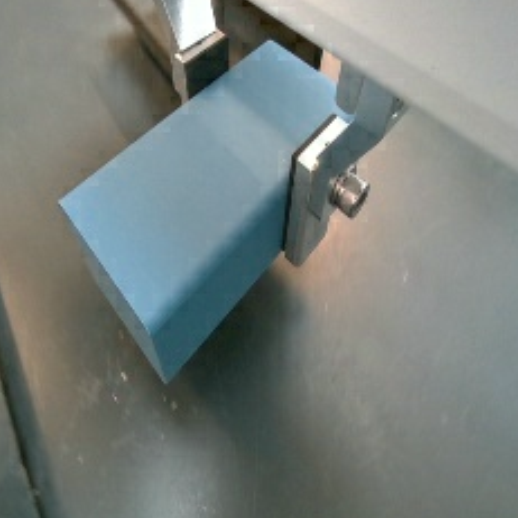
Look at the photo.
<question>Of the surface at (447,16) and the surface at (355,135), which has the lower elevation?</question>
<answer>surface at (355,135)</answer>
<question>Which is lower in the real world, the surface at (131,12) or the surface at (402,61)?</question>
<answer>surface at (131,12)</answer>
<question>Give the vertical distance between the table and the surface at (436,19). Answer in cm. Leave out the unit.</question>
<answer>11.5</answer>
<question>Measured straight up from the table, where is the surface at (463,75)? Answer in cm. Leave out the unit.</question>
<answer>11.2</answer>
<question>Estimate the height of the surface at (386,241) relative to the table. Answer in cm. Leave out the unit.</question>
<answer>0.0</answer>
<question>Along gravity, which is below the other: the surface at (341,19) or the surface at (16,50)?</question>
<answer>surface at (16,50)</answer>
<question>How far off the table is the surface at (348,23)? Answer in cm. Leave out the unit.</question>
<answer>10.9</answer>
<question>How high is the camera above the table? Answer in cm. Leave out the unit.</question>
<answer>14.5</answer>
